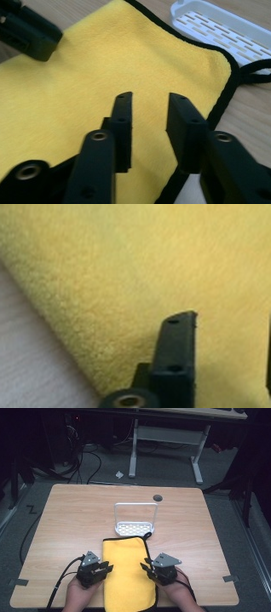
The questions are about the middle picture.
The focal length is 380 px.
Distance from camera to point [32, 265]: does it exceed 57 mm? yes
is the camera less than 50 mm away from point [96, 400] no
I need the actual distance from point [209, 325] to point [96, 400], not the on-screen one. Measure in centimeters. approximately 4.3 cm
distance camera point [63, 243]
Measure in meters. approximately 0.123 m
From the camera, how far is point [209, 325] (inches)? approximately 4.8 in
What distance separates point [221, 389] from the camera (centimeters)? approximately 9.9 cm
